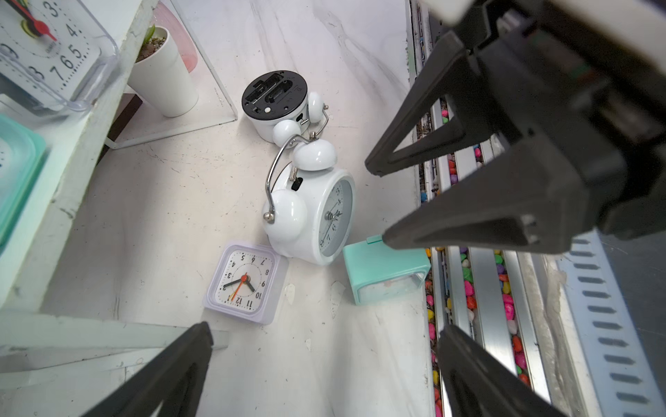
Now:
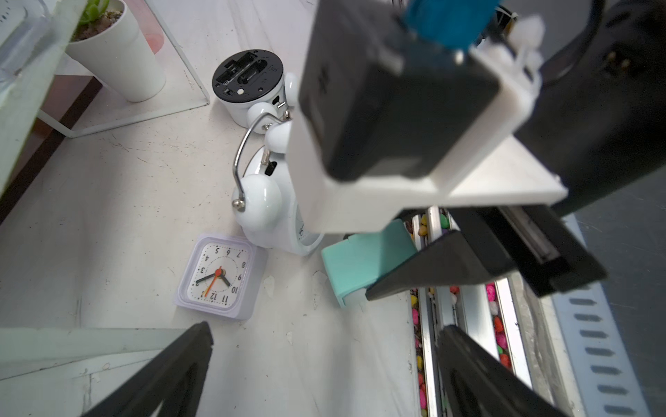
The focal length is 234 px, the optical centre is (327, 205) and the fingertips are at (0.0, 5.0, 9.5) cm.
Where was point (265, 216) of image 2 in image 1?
[291, 228]
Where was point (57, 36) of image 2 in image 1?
[122, 69]
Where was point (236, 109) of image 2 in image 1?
[263, 125]
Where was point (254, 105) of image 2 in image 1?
[280, 122]
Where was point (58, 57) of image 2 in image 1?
[122, 87]
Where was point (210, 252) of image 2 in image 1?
[237, 258]
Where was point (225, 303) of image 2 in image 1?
[250, 308]
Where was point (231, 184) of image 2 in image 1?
[261, 197]
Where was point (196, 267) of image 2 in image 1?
[223, 272]
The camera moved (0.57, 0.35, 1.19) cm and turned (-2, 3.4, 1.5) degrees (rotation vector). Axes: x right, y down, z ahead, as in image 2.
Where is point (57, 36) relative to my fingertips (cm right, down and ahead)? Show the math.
Match in image 1: (122, 69)
Lens distortion: small
Without the rotation = (122, 69) rotated by (2, -3.4, -1.5) degrees = (87, 56)
Parallax in x = 87 − 57 = 30 px
Pixels from centre = 87 − 327 = -240 px
Depth = (focal length × move right − pixels from centre × move ahead) / parallax = (234 × 0.57 − (-240) × 1.19) / 30 = (133.38 − (-285.6)) / 30 = 418.98 / 30 = 14.0 cm
Right of the camera ≈ -16.3 cm
Down from the camera ≈ -9.5 cm
Offset = (right, down, depth) − fingertips = (-16.3, -9.5, 14.0) − (0.0, 5.0, 9.5) = (-16.3, -14.5, 4.5) cm
Between the fingers? no
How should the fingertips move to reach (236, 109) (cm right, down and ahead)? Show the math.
Match in image 1: (263, 125)
Lens distortion: small
Without the rotation = (263, 125) rotated by (2, -3.4, -1.5) degrees = (245, 116)
Parallax in x = 245 − 236 = 9 px, too small to triangulate
Depth ≈ 27.5 cm
Right of the camera ≈ -10.7 cm
Down from the camera ≈ -10.5 cm
Offset = (right, down, depth) − fingertips = (-10.7, -10.5, 27.5) − (0.0, 5.0, 9.5) = (-10.7, -15.5, 18.0) cm
Between the fingers? no
